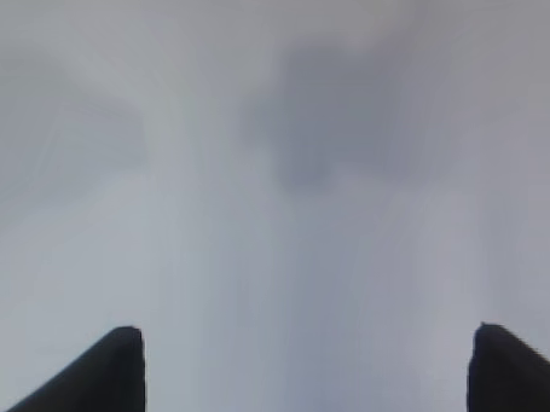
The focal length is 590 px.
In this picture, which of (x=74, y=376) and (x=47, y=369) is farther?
(x=47, y=369)

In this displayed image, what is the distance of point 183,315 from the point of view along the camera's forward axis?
263mm

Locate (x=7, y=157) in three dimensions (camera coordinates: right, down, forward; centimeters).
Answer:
(-11.0, -2.0, 25.1)

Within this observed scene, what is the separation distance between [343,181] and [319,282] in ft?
0.155

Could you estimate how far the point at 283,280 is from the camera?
0.269 metres

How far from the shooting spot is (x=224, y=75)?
0.263 metres

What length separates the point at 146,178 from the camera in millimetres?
259

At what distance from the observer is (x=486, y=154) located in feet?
0.921

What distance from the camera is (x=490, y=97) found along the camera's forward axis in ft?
0.920

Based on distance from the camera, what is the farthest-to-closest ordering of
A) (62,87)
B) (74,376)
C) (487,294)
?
(487,294)
(62,87)
(74,376)

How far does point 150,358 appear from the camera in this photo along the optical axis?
26.1cm

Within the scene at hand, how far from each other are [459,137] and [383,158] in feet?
0.127

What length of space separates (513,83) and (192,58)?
0.494ft

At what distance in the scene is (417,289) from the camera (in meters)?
0.278

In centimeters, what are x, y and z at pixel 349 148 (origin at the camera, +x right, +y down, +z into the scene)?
(3.4, -2.7, 27.1)

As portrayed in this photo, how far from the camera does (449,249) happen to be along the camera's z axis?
280mm

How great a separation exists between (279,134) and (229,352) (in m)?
0.100

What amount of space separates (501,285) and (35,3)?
24.2 centimetres

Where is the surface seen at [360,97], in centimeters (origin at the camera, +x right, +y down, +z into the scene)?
(3.9, -5.0, 27.1)

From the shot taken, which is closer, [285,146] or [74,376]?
[74,376]

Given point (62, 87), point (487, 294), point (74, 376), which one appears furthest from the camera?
point (487, 294)

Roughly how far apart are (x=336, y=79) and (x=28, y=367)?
0.182 meters
